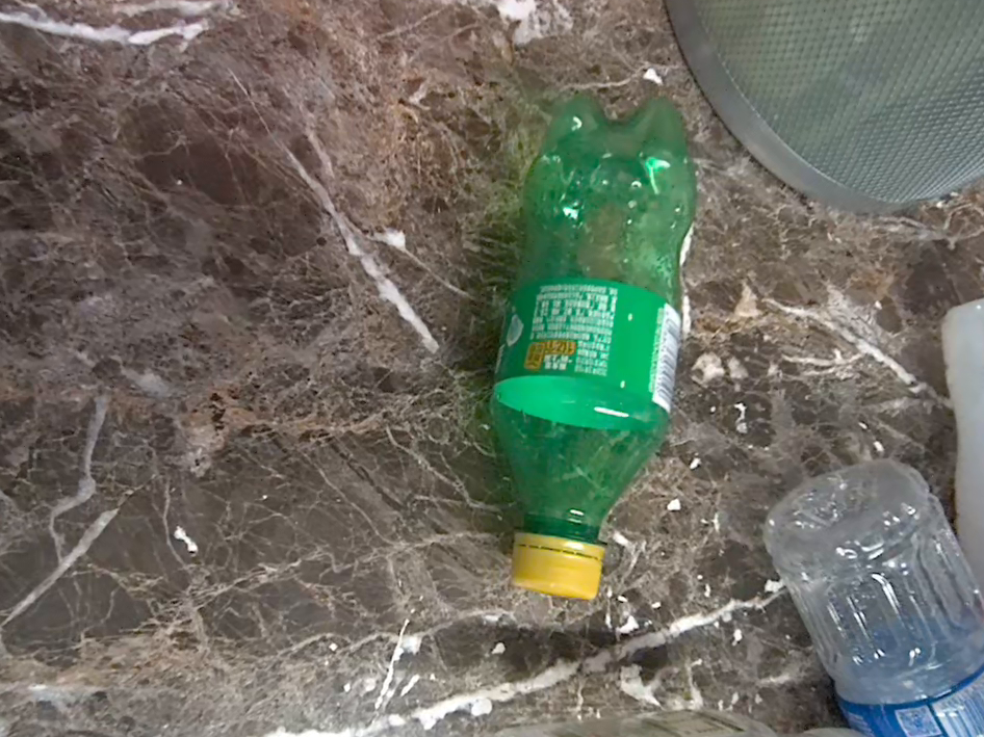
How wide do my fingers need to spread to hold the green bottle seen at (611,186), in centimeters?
5.8 cm, roughly.
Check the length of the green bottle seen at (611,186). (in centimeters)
It's about 14.9 cm long.
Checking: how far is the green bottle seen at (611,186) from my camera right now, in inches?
Approximately 9.0 in.
